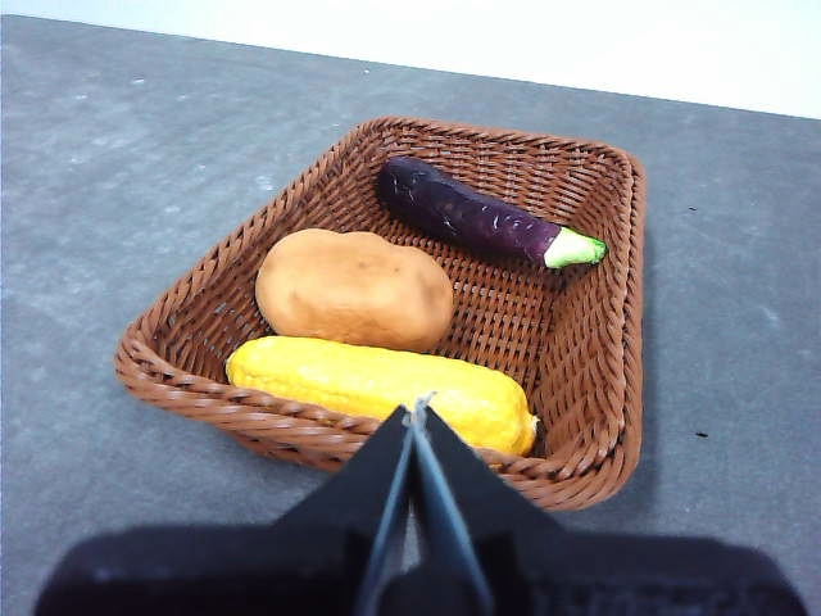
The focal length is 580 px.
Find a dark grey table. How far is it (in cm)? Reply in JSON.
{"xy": [116, 193], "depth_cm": 43.5}
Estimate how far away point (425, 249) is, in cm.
37.2
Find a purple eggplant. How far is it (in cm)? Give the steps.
Location: (468, 214)
Edge pixels: (474, 255), (498, 199)
Size in pixels = √((498 - 474)² + (255 - 199)²) = 61 px
True size ≈ 3.6 cm
Depth = focal length × true size / size in pixels = 580 × 3.6 / 61 = 34.2 cm
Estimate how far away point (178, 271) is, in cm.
35.9
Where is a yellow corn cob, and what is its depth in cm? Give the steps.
Location: (385, 385)
Edge pixels: (241, 346), (537, 421)
Size in pixels = √((537 - 241)² + (421 - 346)²) = 305 px
True size ≈ 12.5 cm
Depth = focal length × true size / size in pixels = 580 × 12.5 / 305 = 23.8 cm
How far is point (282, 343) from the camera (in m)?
0.242
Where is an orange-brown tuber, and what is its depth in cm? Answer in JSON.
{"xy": [353, 289], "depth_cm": 24.5}
